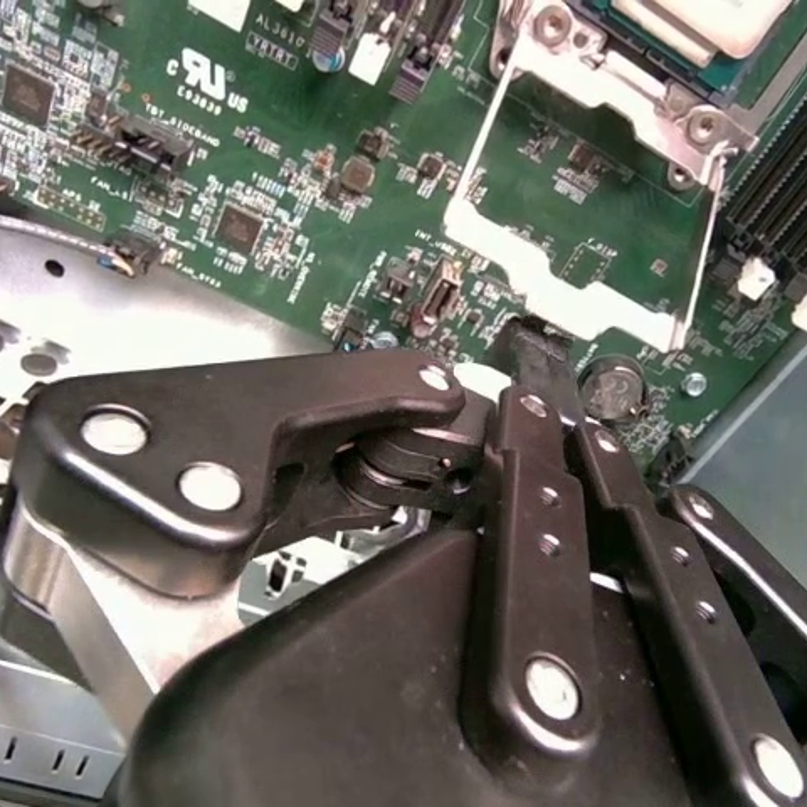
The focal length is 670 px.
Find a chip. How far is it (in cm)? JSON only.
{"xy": [27, 93], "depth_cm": 16.6}
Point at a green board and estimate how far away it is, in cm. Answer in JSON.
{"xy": [609, 222], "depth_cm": 18.9}
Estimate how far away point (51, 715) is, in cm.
17.5
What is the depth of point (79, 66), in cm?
16.4
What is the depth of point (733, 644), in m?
0.082
